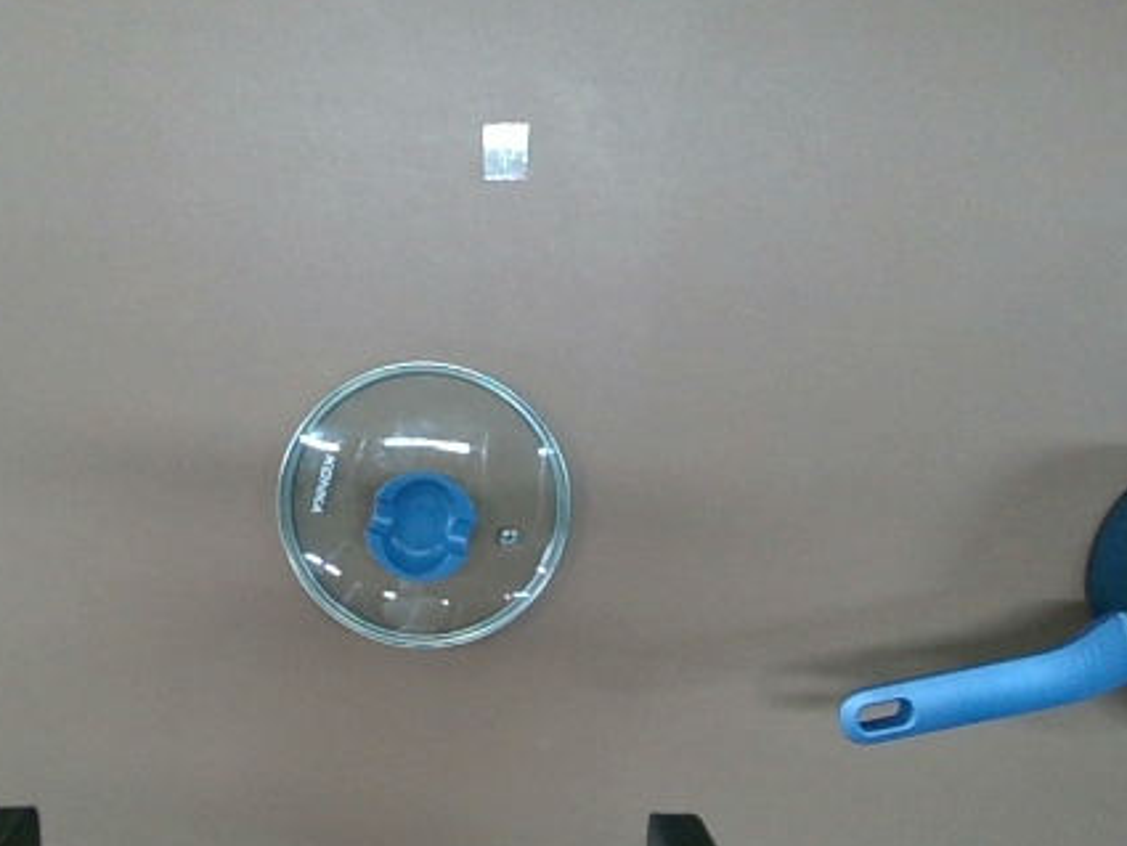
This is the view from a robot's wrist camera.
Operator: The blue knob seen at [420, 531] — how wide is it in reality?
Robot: About 5.5 cm.
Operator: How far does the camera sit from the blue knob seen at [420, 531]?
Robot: It's 56.5 cm away.
